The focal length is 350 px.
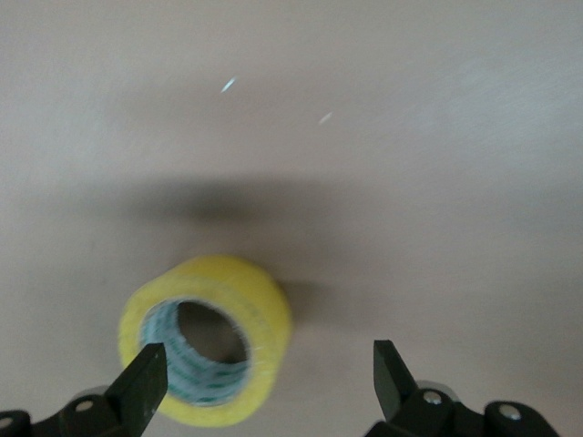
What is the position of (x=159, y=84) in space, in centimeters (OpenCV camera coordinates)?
(-8.7, -8.8, 22.8)

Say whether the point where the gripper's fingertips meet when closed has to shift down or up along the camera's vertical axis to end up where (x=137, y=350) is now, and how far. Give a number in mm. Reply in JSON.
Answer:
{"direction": "down", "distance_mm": 21}

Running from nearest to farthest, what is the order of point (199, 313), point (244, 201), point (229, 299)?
1. point (229, 299)
2. point (244, 201)
3. point (199, 313)

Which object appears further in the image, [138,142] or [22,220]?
[22,220]

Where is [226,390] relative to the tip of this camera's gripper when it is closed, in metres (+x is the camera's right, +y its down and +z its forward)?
(-0.033, 0.051, 0.063)

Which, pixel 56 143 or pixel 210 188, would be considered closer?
pixel 210 188

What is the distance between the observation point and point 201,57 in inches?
8.60

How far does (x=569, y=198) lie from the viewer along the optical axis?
0.19 m

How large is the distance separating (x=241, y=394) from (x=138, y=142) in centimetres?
17.7

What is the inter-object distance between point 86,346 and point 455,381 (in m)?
0.28

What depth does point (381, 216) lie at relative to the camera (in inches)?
8.50

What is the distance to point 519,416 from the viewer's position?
0.09 metres

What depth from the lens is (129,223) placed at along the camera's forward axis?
0.839 feet

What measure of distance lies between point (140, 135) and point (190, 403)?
0.585 feet

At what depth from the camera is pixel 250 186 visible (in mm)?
229

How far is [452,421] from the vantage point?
9.6 centimetres

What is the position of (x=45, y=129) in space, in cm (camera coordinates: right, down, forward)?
(-18.2, -6.6, 25.5)

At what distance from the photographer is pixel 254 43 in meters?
0.21

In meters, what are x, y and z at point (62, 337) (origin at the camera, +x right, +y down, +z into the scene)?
(-0.193, 0.098, 0.291)

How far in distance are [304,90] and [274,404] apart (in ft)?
0.70

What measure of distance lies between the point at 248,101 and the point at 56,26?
0.478ft

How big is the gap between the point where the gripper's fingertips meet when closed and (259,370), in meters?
0.05

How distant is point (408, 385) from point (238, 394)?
12.9cm

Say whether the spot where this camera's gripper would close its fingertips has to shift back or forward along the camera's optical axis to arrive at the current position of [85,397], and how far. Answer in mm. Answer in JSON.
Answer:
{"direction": "back", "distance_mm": 57}

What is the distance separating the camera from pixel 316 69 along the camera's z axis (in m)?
0.21

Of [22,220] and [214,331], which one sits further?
[22,220]

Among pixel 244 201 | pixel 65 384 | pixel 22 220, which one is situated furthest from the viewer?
pixel 65 384
